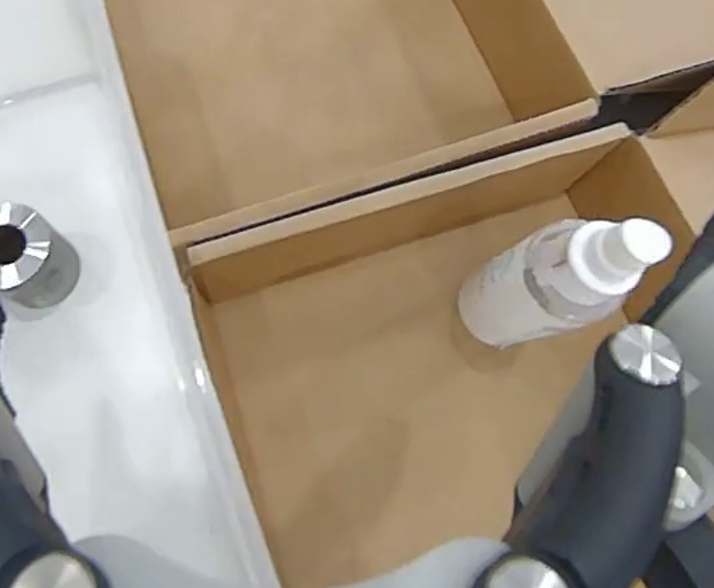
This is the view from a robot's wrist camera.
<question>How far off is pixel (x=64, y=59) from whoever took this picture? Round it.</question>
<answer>31 cm</answer>
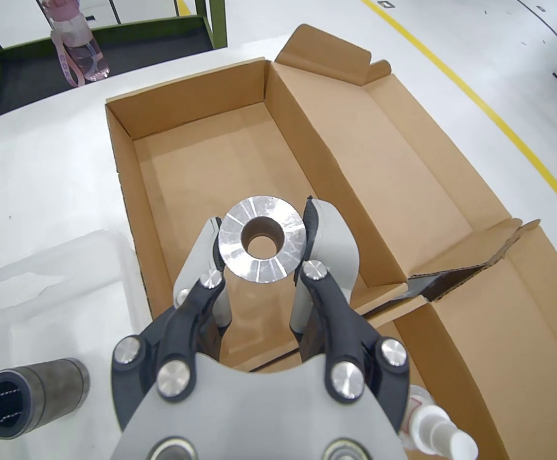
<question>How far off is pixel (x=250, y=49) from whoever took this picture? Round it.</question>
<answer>39 cm</answer>
